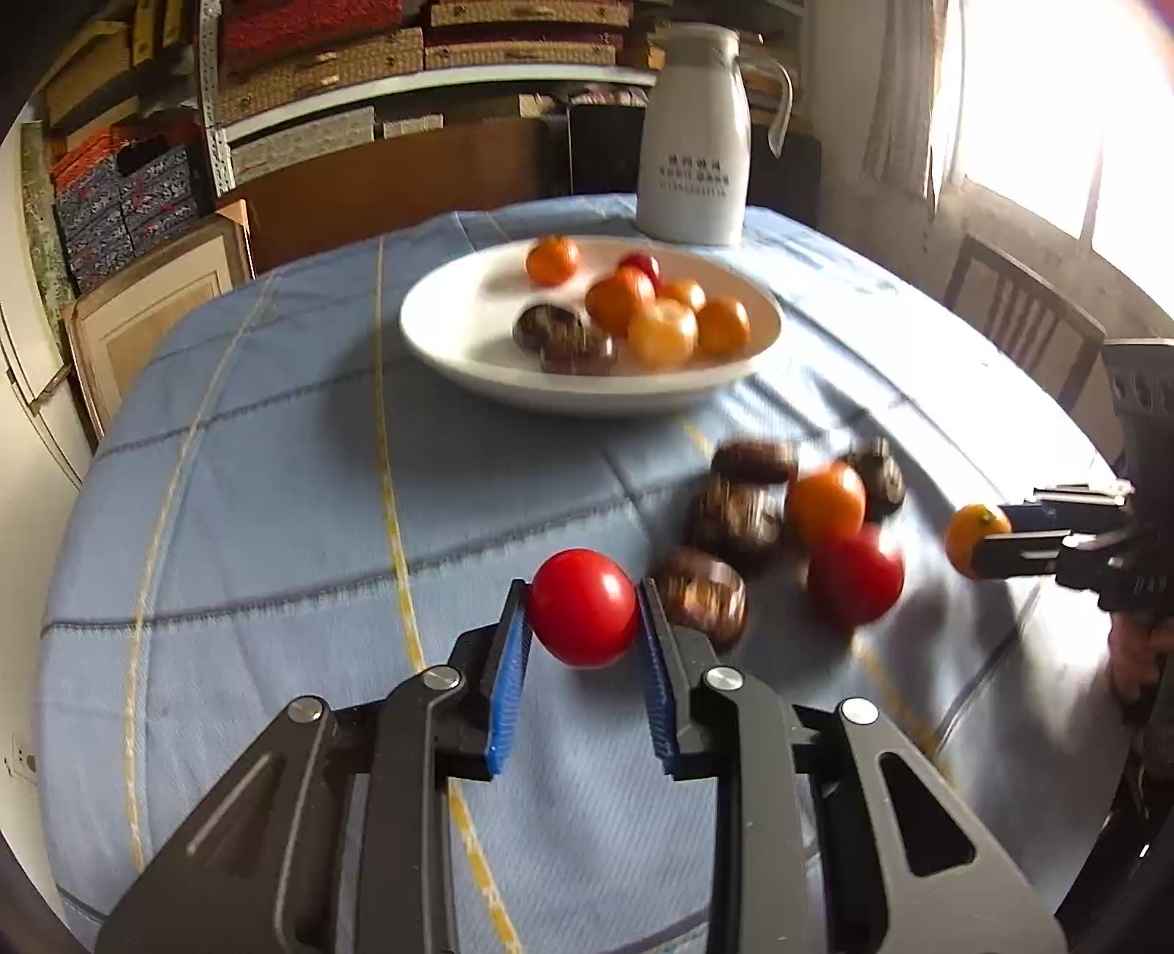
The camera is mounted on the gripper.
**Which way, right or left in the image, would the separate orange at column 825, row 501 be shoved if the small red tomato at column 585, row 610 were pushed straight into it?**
Right.

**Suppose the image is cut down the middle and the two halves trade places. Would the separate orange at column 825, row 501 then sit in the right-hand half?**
No.

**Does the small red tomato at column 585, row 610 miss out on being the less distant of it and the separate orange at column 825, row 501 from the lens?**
No.

